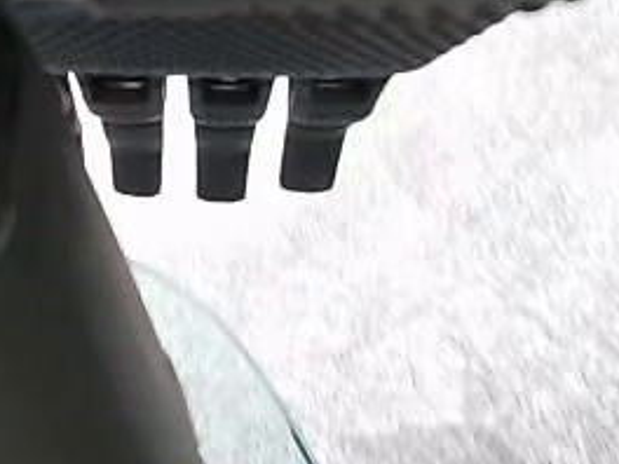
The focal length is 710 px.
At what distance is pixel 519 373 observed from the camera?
25.86 inches

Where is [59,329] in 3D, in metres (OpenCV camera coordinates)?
(-0.025, 0.010, 0.067)

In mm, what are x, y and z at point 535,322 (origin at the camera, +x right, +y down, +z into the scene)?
(190, 80, 669)

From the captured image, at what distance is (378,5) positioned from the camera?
0.208 ft

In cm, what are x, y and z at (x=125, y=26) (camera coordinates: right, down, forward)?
(-1.9, -2.1, 6.9)

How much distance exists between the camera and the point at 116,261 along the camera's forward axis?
7.8 centimetres

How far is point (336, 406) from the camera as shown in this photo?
0.69m

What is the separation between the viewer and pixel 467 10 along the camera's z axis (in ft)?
0.22

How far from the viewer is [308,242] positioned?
76.8 centimetres

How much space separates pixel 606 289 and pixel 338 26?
639 mm

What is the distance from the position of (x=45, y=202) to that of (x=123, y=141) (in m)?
0.09

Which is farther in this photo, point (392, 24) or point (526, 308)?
point (526, 308)

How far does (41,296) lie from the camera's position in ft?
0.21

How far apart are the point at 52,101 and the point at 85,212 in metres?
0.01

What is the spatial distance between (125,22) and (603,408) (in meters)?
0.64

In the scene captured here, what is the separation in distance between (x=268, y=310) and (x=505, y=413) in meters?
0.24

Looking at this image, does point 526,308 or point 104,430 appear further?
point 526,308

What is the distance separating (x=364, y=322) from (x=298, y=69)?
64.2cm

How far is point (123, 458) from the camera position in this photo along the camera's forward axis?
0.253 ft

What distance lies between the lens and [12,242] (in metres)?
0.06
